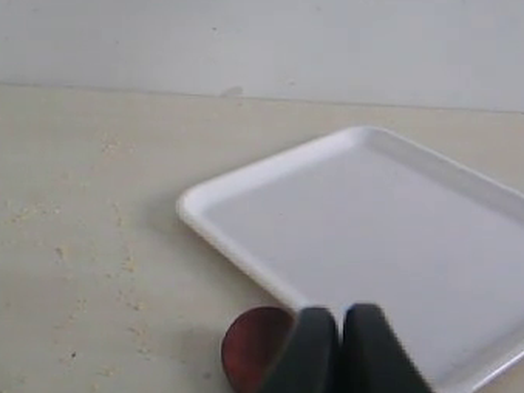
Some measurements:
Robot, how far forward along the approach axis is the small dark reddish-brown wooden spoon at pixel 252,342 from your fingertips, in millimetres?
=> 232
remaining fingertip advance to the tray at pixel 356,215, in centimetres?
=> 38
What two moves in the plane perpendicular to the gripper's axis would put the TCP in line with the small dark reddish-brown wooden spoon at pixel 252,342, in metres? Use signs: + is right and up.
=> [-0.04, -0.15]
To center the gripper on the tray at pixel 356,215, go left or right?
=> right
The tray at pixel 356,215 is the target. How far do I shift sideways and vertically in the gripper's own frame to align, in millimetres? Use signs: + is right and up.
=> [13, -151]
